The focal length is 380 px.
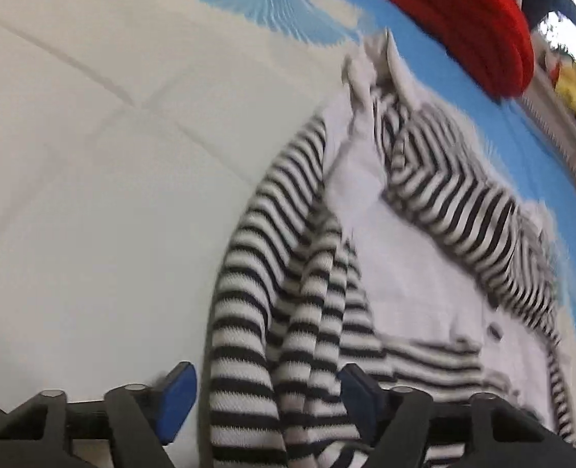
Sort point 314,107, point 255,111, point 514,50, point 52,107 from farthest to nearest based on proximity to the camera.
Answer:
point 514,50 > point 314,107 > point 255,111 > point 52,107

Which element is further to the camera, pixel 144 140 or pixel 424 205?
pixel 424 205

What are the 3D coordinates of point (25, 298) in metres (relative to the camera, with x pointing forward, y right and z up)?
(0.154, -0.129, -0.028)

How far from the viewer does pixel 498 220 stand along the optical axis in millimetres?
339

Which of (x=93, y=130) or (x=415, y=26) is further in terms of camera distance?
(x=415, y=26)

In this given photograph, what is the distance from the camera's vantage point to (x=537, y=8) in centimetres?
76.5

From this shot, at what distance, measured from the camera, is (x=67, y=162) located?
196 mm

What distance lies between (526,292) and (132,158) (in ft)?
1.327

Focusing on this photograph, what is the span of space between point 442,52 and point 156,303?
0.866 meters

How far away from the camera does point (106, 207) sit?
198mm

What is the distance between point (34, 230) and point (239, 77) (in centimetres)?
21.4

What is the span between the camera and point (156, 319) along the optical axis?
0.613 ft

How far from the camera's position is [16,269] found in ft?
0.513

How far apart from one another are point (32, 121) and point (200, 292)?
0.153 m

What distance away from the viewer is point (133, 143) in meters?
0.225

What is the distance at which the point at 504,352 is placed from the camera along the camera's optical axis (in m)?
0.339

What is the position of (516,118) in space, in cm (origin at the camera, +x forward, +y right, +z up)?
(93.3, 66.0, 35.3)
